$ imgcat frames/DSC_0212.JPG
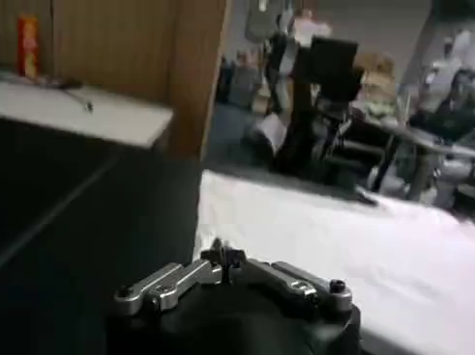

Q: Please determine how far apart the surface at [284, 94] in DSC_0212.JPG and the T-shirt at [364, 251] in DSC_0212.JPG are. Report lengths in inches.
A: About 134.7 inches.
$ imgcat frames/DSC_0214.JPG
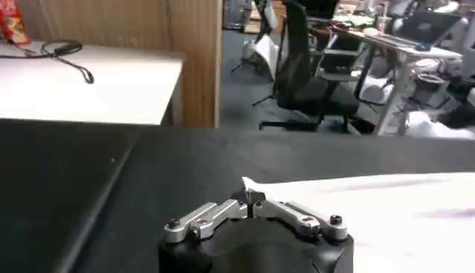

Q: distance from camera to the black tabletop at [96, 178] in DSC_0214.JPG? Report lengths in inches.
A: About 14.1 inches.
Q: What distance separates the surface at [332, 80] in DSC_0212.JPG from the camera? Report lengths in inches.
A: About 97.1 inches.
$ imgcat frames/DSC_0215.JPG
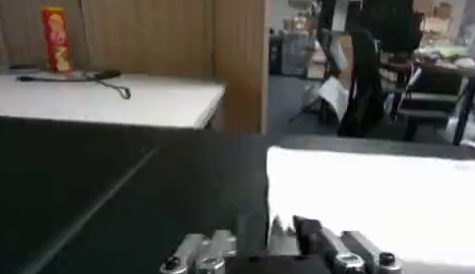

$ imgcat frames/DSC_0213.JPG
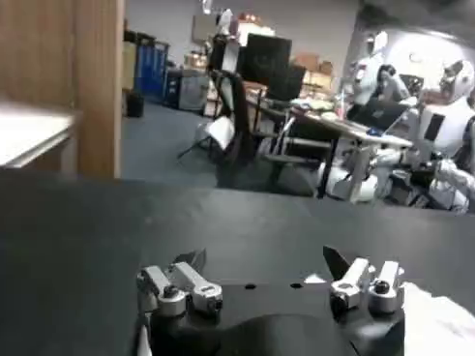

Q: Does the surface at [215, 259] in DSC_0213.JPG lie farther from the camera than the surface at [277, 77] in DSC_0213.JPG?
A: No.
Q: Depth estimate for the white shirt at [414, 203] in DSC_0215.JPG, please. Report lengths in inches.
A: About 14.0 inches.
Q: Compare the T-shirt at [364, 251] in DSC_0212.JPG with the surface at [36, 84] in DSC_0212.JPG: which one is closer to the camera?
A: The T-shirt at [364, 251] in DSC_0212.JPG.
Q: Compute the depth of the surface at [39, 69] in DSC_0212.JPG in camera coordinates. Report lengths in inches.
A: About 51.5 inches.
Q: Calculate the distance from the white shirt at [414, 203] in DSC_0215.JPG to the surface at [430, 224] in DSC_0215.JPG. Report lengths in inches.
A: About 1.6 inches.
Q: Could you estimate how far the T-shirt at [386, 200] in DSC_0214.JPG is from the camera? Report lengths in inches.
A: About 12.8 inches.
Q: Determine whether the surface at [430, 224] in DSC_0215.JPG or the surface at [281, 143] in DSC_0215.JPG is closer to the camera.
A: The surface at [430, 224] in DSC_0215.JPG.
